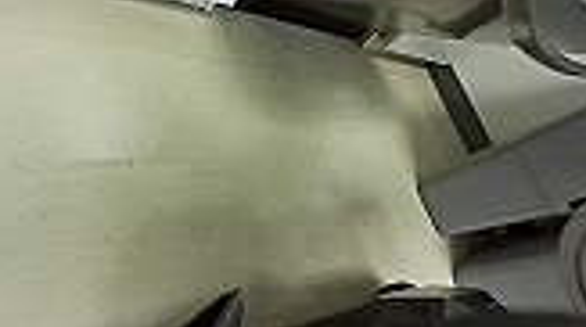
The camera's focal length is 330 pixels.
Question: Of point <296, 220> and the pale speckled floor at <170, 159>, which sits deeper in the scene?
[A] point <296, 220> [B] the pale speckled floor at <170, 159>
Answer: A

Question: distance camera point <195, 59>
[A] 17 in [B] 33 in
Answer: B

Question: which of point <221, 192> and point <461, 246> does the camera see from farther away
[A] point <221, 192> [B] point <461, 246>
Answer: B

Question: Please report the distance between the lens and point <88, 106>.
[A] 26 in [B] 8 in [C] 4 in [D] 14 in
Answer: A

